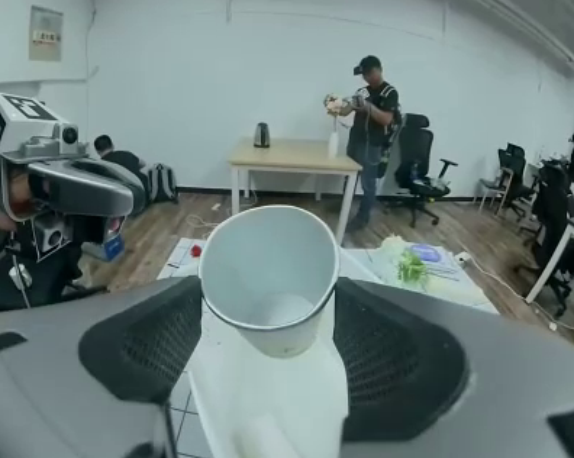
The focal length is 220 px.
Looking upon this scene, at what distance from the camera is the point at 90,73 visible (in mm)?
1579

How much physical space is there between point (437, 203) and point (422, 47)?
2.102 meters

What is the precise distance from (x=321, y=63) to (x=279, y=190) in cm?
157.2

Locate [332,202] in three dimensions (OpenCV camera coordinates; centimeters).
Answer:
(57.0, -32.1, 271.8)

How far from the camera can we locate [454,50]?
6.041 feet

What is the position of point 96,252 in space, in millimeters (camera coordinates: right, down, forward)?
(-1502, 277, 1433)

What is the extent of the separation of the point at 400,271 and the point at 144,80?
9.291 ft

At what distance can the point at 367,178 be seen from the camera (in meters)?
1.968

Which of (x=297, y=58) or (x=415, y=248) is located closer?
(x=415, y=248)

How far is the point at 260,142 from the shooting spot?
183.2 cm

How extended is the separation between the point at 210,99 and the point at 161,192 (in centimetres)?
122.6

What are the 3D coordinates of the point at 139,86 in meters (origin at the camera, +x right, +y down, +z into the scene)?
(-1.675, -1.540, 1.797)

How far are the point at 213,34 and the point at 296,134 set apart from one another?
1.449 m

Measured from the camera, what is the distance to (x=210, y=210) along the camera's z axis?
232.2 centimetres

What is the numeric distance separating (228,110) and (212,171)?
0.763 meters

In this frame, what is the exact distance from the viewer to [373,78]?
1.515 meters

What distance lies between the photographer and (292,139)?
2.258m

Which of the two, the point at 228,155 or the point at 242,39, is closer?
the point at 242,39

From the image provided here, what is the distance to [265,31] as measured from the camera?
65.28 inches

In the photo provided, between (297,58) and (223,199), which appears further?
(223,199)

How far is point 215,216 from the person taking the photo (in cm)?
224.4
